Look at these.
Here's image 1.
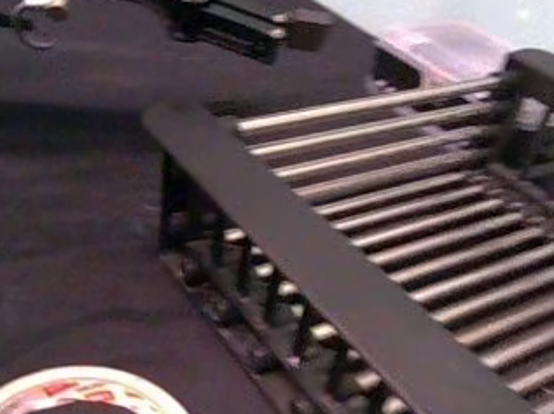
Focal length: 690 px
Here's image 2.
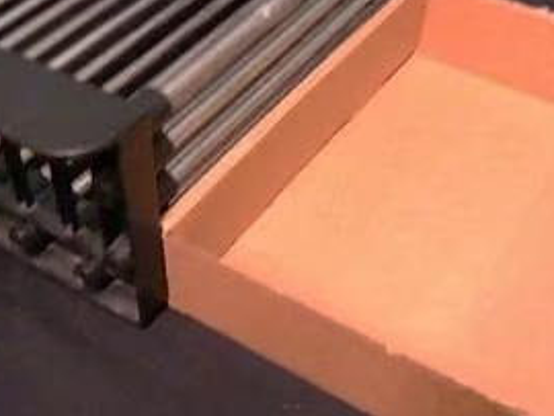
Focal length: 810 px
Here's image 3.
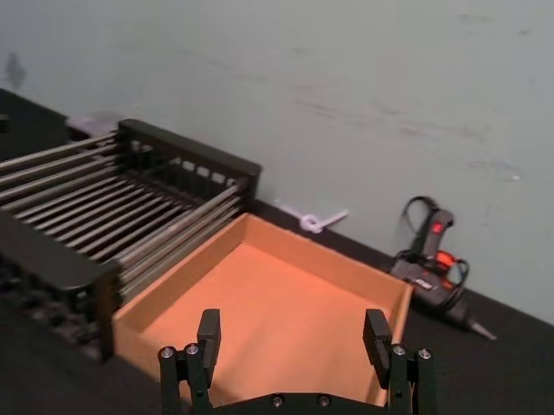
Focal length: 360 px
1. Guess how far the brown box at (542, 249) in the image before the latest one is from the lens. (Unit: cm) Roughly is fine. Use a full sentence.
The camera's distance to the brown box at (542, 249) in the image before the latest one comes out to 31 centimeters.
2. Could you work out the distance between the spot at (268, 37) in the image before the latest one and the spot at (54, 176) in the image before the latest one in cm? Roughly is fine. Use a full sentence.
The distance of the spot at (268, 37) in the image before the latest one from the spot at (54, 176) in the image before the latest one is about 9 centimeters.
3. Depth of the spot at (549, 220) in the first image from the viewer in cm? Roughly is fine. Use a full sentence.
Measured from the camera, the spot at (549, 220) in the first image is 41 centimeters away.
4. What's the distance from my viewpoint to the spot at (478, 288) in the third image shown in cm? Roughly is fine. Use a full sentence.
The camera sees the spot at (478, 288) in the third image shown at a depth of 43 centimeters.
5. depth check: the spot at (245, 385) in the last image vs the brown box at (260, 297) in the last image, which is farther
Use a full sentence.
Between the spot at (245, 385) in the last image and the brown box at (260, 297) in the last image, the object deeper in the scene is the brown box at (260, 297) in the last image.
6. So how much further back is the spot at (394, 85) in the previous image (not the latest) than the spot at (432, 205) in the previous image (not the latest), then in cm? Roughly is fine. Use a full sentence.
How much farther the spot at (394, 85) in the previous image (not the latest) is than the spot at (432, 205) in the previous image (not the latest) from the camera: 6 centimeters.
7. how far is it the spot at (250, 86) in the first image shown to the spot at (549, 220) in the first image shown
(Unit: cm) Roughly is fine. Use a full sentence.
In the real scene, the spot at (250, 86) in the first image shown and the spot at (549, 220) in the first image shown are separated by 25 centimeters, point to point.
